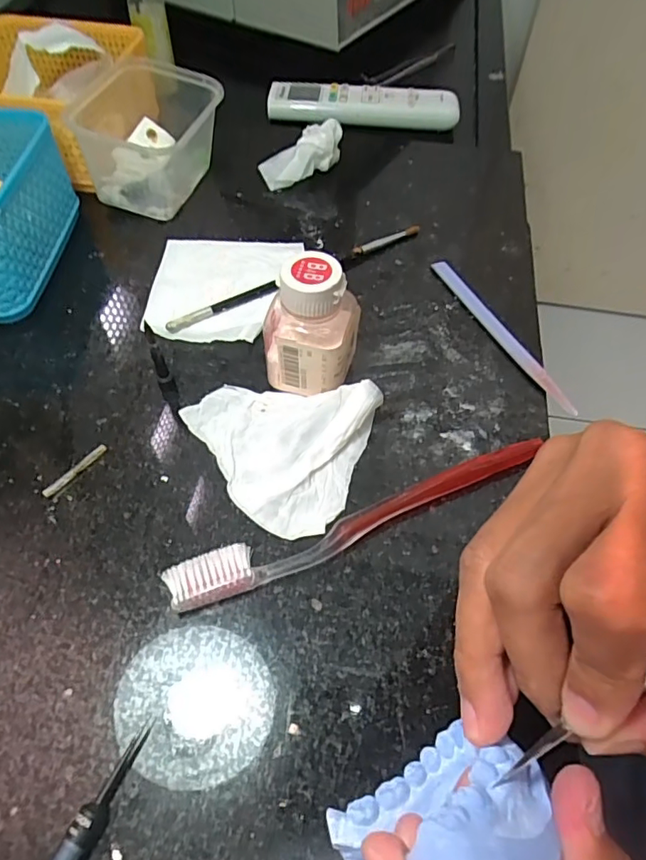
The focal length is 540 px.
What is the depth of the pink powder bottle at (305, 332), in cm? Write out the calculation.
Edge pixels: (323, 252), (300, 395)
True span across the view: about 7.3 cm
Span in pixels = sqrt((323 - 300)^2 + (395 - 252)^2) = 145 px
Distance = focal length * true span / span in pixels = 540 * 7.3 / 145 = 27.2 cm
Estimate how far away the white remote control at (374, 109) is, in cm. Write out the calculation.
Edge pixels: (266, 100), (460, 112)
True span across the view: about 18.4 cm
Span in pixels = sqrt((460 - 266)^2 + (112 - 100)^2) = 194 px
Distance = focal length * true span / span in pixels = 540 * 18.4 / 194 = 51.2 cm
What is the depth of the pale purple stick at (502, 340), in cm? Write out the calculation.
Edge pixels: (434, 263), (576, 416)
True span across the view: about 12.5 cm
Span in pixels = sqrt((576 - 434)^2 + (416 - 263)^2) = 209 px
Distance = focal length * true span / span in pixels = 540 * 12.5 / 209 = 32.3 cm
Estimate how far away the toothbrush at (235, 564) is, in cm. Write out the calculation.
Edge pixels: (165, 586), (535, 455)
True span across the view: about 18.0 cm
Span in pixels = sqrt((535 - 165)^2 + (586 - 455)^2) = 393 px
Distance = focal length * true span / span in pixels = 540 * 18.0 / 393 = 24.7 cm
